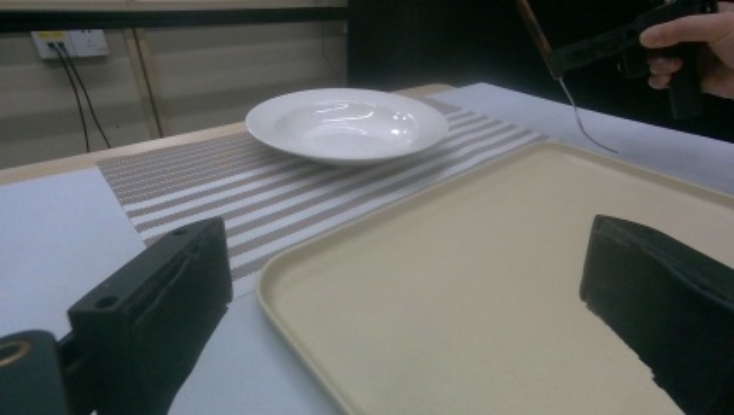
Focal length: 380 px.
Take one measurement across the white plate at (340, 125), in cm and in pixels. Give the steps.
True span ≈ 20.2 cm
Opposite edges: (246, 127), (447, 127)
Span in the image = 447 - 246 = 201 px
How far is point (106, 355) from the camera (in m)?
0.055
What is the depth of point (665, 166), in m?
0.408
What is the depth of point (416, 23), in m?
1.275
